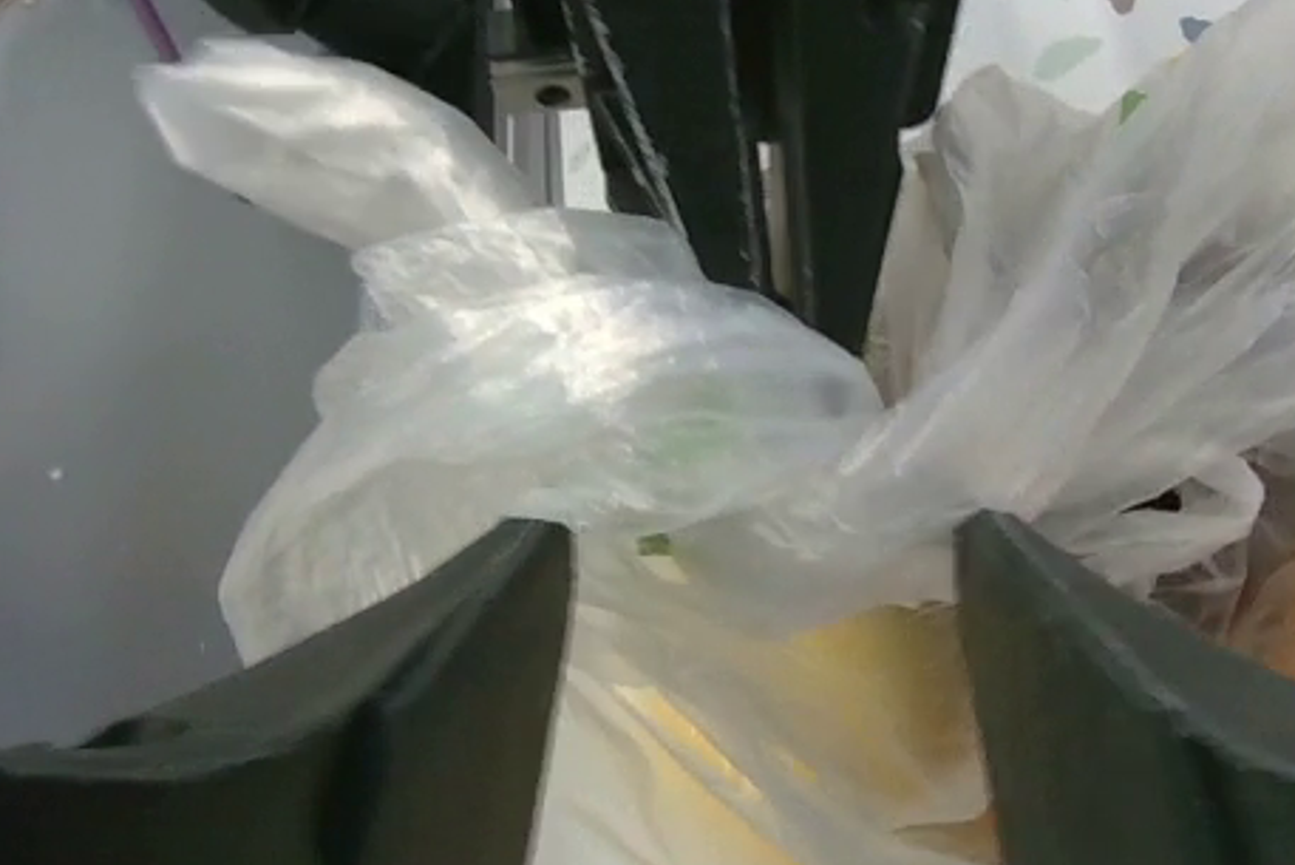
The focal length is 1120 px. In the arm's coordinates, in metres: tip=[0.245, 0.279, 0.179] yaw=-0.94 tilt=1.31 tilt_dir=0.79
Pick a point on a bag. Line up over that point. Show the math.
Bag: pixel (1231, 316)
Spot straight below the gripper: (760, 525)
Error right in the image ~ 0.058 m
Error up in the image ~ 0.029 m
Image right, in the arm's axes = (cos(yaw), sin(yaw)) = (cos(-0.94), sin(-0.94)) = (0.590, -0.808)
Image up, in the arm's axes = (-sin(yaw), cos(yaw)) = (0.808, 0.590)
Move = error right * image right + error up * image up = 0.058 * (0.590, -0.808) + 0.029 * (0.808, 0.590) = (0.058, -0.030) m
Goal = tip + move = (0.245, 0.279) + (0.058, -0.030) = (0.303, 0.249) m
Length of the move = sqrt(0.058**2 + (-0.030)**2) = 0.065 m
Lined up to begin with (within 0.02 m)? 0.065 >= 0.02, so no
